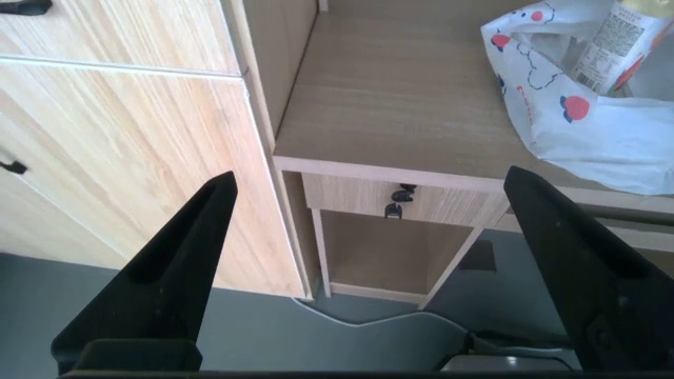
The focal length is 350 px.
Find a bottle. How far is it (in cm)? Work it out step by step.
Pixel: (637, 24)
Edge pixels: (602, 26), (647, 55)
Apparent span = sqrt((647 - 602)**2 + (55 - 26)**2) = 54 px
True span ~ 6.3 cm
Distance from the camera = focal length * true span / apparent span = 350 * 6.3 / 54 = 40.8 cm
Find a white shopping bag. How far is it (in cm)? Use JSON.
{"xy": [602, 136], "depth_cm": 36.2}
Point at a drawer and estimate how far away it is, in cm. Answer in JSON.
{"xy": [445, 205], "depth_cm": 50.1}
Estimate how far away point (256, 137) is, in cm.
41.7
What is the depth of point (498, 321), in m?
1.007
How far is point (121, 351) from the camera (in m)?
0.064
